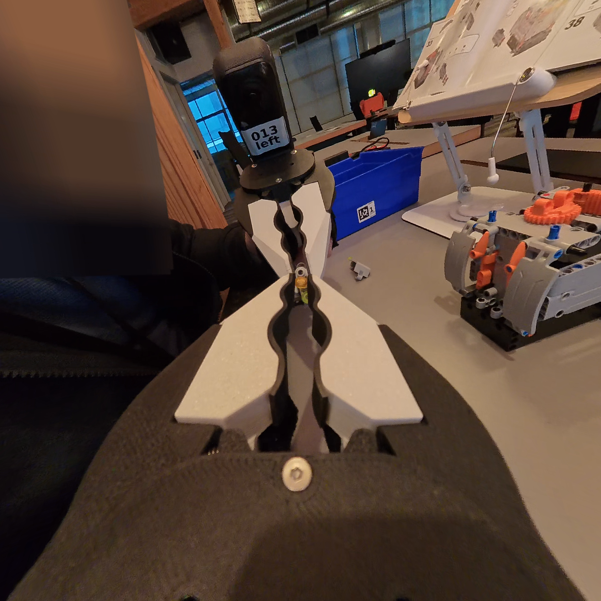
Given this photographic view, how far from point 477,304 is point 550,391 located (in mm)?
80

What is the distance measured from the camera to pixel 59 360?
0.573ft

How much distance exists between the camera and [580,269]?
0.552ft

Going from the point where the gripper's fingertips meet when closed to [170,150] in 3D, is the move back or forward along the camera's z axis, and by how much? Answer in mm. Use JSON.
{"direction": "forward", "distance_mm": 516}

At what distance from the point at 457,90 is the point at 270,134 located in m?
0.261

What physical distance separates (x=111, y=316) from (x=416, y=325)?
315 millimetres

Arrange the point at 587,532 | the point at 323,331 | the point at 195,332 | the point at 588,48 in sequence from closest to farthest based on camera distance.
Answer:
the point at 323,331
the point at 587,532
the point at 588,48
the point at 195,332

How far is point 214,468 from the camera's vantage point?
50 mm

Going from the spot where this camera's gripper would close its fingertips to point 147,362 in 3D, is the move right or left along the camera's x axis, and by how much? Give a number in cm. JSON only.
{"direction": "left", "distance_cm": 16.0}

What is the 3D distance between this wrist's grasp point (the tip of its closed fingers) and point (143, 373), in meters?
0.182

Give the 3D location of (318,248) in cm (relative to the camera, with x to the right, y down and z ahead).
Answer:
(1.3, -3.7, 18.0)

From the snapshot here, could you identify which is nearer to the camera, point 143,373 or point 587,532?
point 587,532

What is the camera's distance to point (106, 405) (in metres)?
0.198

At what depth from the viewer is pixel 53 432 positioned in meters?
0.164

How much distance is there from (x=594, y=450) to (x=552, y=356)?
0.072 m

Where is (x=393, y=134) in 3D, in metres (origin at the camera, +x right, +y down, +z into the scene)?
(0.465, -0.833, 1.262)

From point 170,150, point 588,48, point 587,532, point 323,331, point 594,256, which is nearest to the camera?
point 323,331

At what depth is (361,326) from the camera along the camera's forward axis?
0.094 meters

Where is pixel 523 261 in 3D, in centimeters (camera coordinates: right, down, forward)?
(15.3, -2.7, 17.3)

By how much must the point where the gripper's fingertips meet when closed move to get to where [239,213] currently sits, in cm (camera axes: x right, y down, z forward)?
(-5.4, -6.1, 6.7)

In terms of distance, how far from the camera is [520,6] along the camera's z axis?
0.911 ft

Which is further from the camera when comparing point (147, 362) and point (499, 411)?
point (147, 362)

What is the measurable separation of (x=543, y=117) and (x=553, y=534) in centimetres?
369.5

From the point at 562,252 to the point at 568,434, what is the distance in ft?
0.378

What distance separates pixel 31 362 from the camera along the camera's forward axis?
15.8 cm

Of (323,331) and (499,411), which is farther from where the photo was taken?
(499,411)

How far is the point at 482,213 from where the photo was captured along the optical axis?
0.394 metres
